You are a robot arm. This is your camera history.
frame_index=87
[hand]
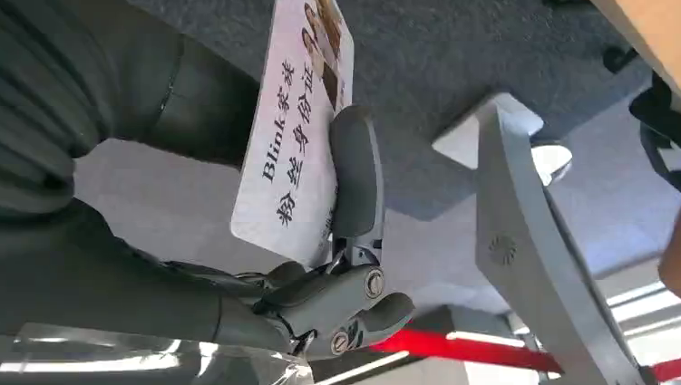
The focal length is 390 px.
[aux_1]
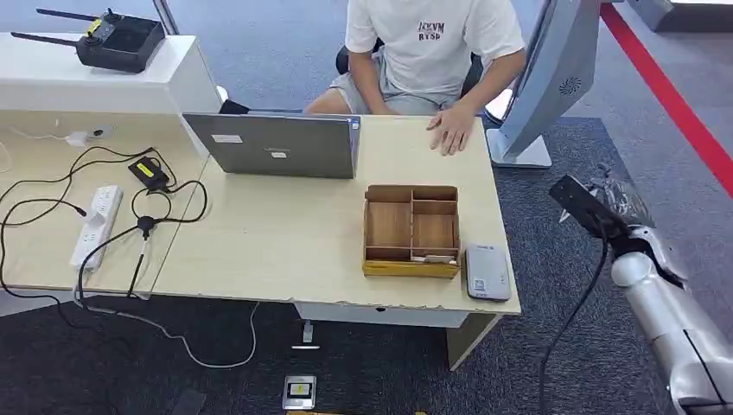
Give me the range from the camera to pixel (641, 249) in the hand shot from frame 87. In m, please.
2.63
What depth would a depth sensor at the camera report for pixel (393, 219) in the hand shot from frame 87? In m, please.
1.98
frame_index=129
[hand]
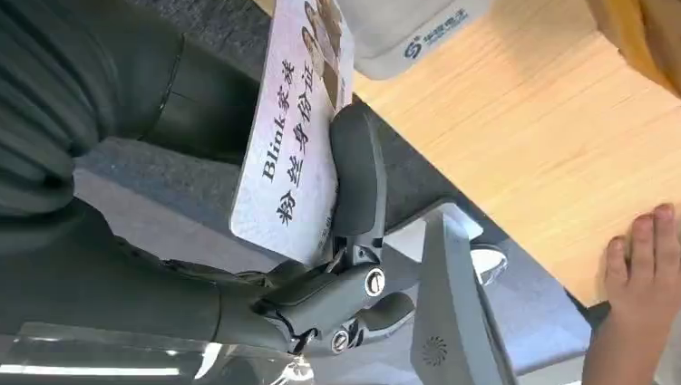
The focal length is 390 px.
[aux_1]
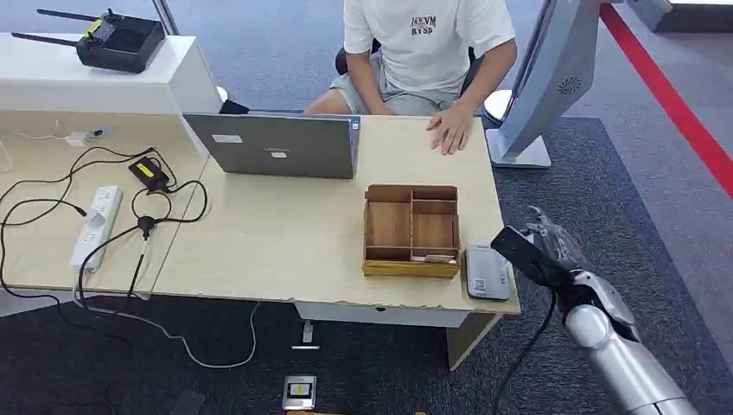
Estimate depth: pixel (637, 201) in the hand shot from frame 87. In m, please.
2.09
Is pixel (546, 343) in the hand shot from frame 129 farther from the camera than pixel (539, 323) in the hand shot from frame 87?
Yes.
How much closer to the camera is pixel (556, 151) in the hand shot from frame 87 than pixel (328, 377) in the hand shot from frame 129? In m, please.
1.08
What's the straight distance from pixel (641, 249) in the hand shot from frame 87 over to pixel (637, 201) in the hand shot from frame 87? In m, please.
0.78
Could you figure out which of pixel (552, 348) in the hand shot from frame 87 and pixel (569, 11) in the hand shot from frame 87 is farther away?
pixel (569, 11) in the hand shot from frame 87
